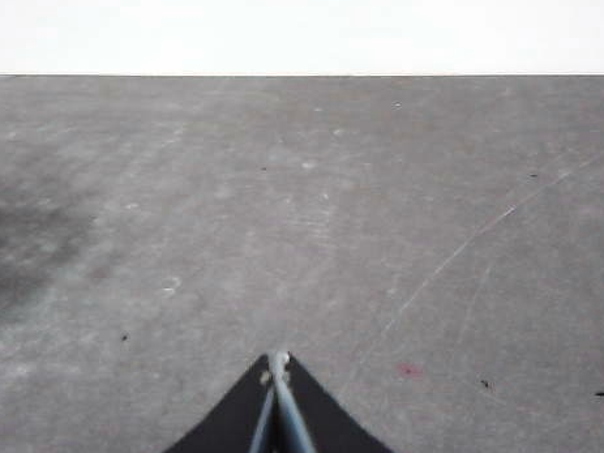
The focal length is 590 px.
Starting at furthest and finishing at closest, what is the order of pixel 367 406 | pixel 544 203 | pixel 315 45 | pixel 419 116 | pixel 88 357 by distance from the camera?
pixel 315 45, pixel 419 116, pixel 544 203, pixel 88 357, pixel 367 406

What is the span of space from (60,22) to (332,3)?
36.1cm

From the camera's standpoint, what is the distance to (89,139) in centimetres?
59.8

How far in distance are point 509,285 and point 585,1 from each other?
18.09 inches

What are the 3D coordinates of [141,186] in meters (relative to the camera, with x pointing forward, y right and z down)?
(0.498, -0.137, -0.034)

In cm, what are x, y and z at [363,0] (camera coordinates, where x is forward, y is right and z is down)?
(70.9, 7.1, -26.4)

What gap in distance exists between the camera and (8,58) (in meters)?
0.821

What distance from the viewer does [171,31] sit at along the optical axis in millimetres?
766

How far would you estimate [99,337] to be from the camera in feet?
1.077

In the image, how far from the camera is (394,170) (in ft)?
1.660

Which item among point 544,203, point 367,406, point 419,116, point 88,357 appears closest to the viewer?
point 367,406

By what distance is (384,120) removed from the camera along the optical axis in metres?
0.607

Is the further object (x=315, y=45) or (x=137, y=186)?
(x=315, y=45)

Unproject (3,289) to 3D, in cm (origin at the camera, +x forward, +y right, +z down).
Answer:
(37.3, -19.3, 4.0)

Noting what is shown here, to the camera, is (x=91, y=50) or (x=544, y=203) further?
(x=91, y=50)

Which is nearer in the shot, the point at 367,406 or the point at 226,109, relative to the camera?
the point at 367,406

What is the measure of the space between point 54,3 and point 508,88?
576 millimetres

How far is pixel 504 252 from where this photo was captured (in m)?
0.388

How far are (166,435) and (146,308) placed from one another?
3.95 inches

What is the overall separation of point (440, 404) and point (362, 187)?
23.2 cm

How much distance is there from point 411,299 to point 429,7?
46.6 centimetres

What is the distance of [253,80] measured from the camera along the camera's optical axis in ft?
2.476

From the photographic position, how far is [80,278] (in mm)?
379
